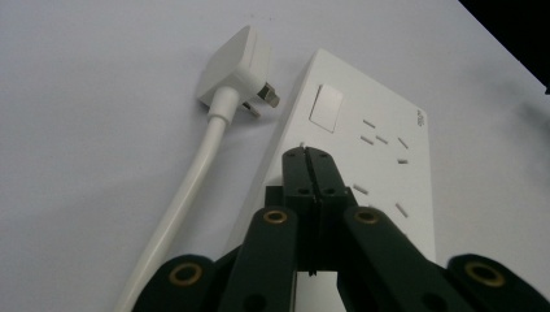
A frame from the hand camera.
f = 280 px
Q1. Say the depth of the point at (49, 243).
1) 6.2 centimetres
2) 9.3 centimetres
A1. 2)

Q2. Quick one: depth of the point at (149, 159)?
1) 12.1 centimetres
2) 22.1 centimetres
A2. 1)

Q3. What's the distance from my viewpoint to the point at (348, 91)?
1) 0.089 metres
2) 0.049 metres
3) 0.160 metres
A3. 3)

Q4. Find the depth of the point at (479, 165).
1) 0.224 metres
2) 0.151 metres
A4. 1)

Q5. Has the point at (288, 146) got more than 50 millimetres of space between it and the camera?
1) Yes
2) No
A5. 1)

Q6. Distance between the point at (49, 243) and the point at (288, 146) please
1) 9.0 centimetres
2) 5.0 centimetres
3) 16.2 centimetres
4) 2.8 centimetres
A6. 1)

